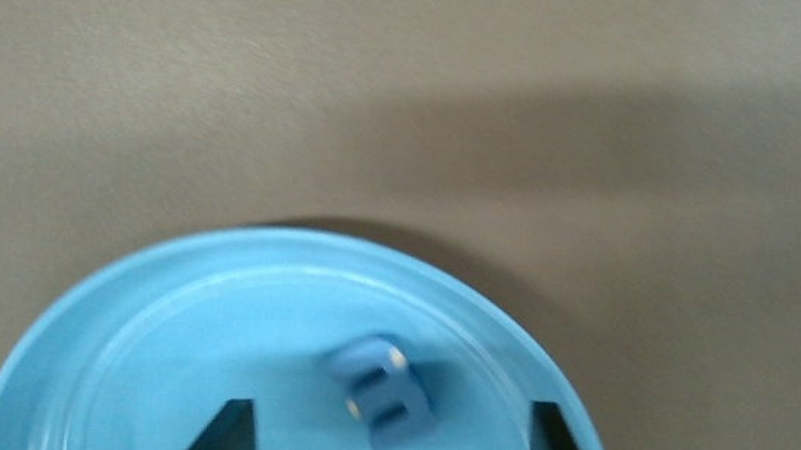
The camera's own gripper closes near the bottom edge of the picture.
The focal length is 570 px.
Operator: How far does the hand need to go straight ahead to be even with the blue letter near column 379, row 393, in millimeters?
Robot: 14
